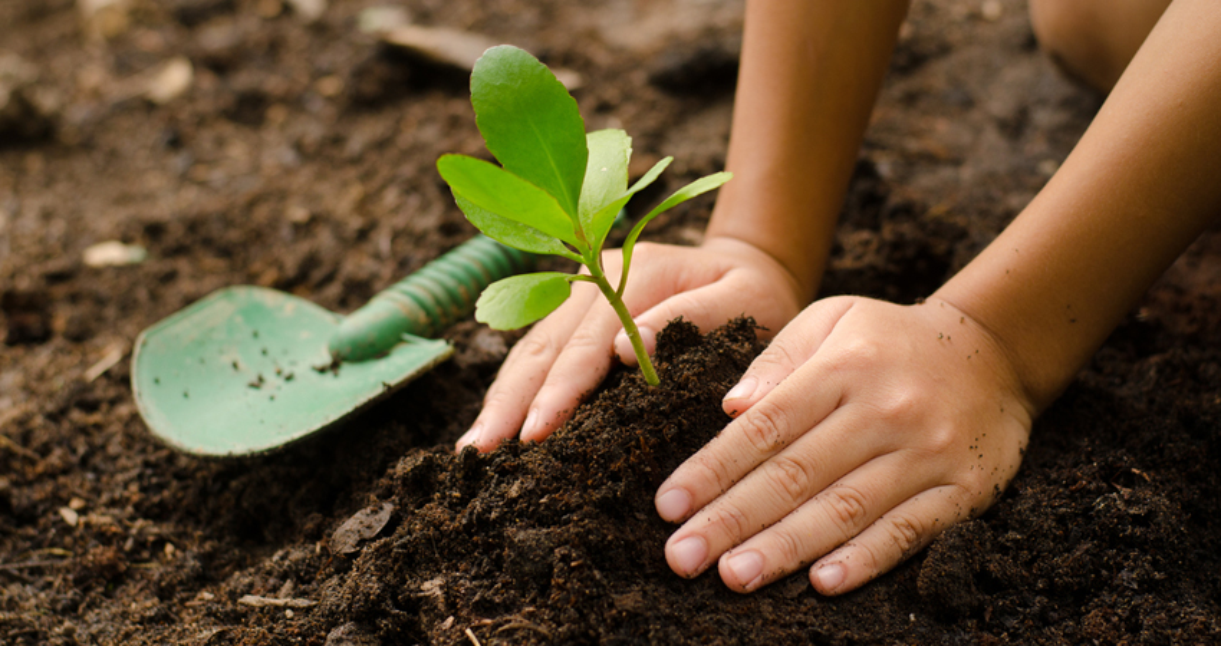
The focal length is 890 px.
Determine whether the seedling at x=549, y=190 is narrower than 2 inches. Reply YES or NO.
NO
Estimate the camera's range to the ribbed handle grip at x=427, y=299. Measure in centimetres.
41.1 centimetres
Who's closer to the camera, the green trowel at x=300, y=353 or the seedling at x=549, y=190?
the seedling
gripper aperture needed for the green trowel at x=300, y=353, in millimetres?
67 millimetres
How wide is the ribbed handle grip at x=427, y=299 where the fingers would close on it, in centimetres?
2.9 centimetres
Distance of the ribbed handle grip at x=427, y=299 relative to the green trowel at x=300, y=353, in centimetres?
6.8 centimetres
